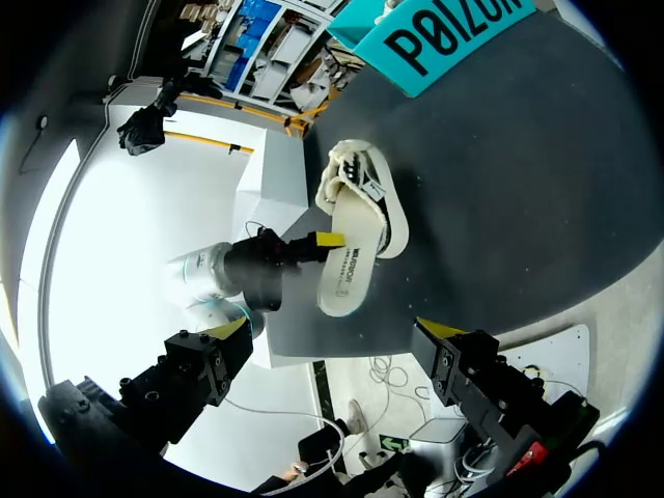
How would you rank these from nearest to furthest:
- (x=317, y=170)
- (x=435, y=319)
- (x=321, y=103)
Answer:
1. (x=435, y=319)
2. (x=317, y=170)
3. (x=321, y=103)

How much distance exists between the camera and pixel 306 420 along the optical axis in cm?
145.3

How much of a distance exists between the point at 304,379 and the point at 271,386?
303 millimetres

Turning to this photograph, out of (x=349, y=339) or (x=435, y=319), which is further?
(x=349, y=339)

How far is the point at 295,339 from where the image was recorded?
0.59 m

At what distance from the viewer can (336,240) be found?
0.30 metres

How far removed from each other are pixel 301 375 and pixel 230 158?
6.753 ft

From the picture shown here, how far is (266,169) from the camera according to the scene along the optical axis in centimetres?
55.9

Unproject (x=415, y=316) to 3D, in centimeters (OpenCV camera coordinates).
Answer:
(12.1, 10.4, 29.7)

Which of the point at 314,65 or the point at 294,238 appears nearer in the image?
the point at 294,238

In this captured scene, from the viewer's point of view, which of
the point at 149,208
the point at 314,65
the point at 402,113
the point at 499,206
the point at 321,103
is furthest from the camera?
the point at 321,103

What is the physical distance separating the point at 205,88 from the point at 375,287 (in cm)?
223.5

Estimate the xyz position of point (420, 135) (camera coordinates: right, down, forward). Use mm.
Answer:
(147, -188, 316)

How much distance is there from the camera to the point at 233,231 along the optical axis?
31.75 inches

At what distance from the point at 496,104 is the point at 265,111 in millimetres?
2494

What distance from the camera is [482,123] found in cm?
22.3

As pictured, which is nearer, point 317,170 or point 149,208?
point 317,170

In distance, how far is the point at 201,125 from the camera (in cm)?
167.6

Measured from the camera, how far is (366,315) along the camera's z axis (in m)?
0.38

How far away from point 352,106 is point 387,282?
0.45 metres

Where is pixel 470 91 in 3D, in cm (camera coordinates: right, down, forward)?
(21.7, -24.5, 23.1)

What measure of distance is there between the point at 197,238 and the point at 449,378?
5.940 ft

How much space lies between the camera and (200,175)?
63.29 inches
